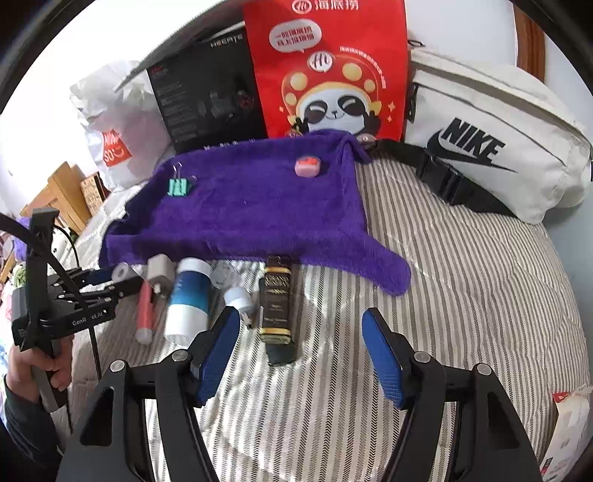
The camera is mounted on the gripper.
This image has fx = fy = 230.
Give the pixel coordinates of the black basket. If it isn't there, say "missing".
missing

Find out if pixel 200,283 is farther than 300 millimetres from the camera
No.

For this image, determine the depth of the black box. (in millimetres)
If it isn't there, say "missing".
172 millimetres.

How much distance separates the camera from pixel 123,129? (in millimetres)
275 millimetres.

